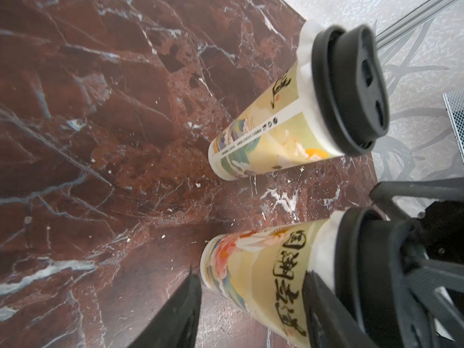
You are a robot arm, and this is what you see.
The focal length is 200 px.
Prompt: To center the black lid @ (350, 90) on the gripper's axis, what sideways and vertical motion is required (centimeters)? Reply in plain English.
Response: Adjust 5.8 centimeters right and 7.7 centimeters up.

Prompt: Would the black lid @ (350, 90) remain out ahead of the end effector after it moves 3 centimeters forward? Answer yes or no.
Response: Yes

